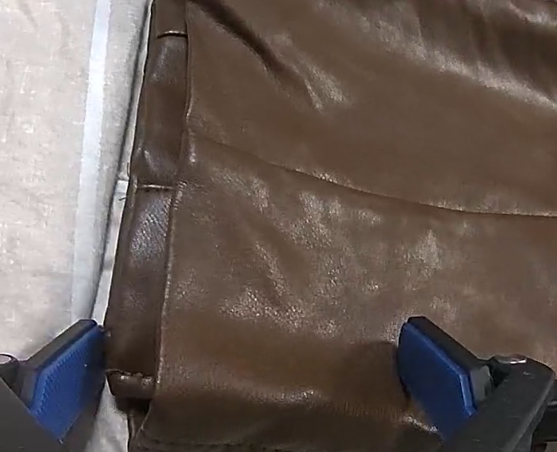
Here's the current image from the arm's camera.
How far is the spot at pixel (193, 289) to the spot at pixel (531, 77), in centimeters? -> about 18.1 centimeters
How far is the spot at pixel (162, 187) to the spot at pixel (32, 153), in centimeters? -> about 4.9 centimeters
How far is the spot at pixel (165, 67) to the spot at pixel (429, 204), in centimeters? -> about 9.0 centimeters
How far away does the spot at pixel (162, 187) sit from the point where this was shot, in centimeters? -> about 14.7 centimeters
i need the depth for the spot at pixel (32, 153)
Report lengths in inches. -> about 6.5 inches
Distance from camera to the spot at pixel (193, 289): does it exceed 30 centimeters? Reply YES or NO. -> NO
